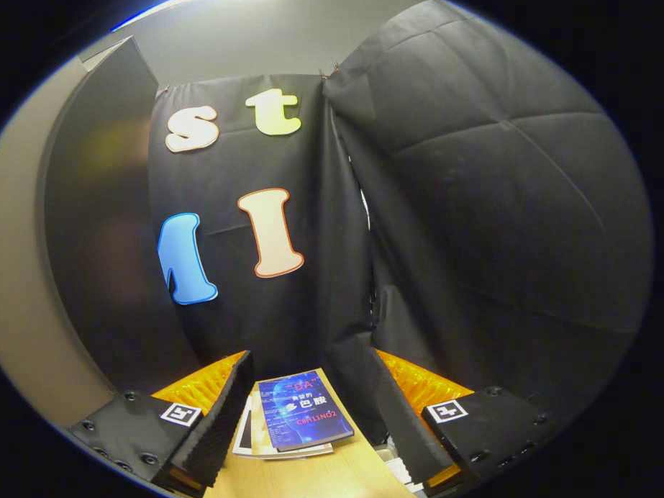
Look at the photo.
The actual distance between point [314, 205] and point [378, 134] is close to 0.34 meters.
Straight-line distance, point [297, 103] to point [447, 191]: 0.73 meters.
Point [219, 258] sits 0.65 meters from the camera.
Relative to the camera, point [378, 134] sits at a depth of 0.56 meters.
